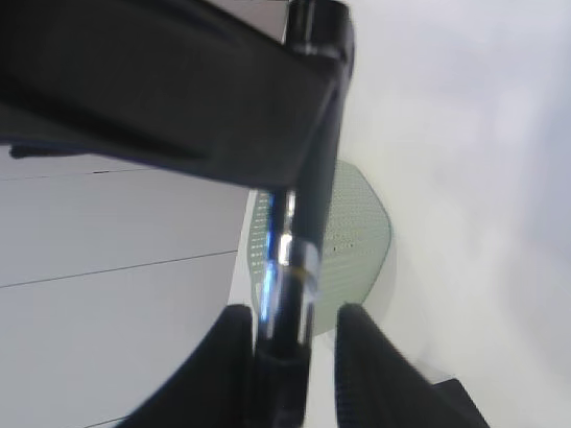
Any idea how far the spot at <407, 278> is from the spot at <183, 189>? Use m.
1.18 meters

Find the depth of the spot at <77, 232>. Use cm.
139 centimeters

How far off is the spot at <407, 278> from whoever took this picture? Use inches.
20 inches

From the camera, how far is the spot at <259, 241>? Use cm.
66 centimeters

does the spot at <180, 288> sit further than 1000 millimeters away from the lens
yep

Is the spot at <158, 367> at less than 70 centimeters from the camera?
nope

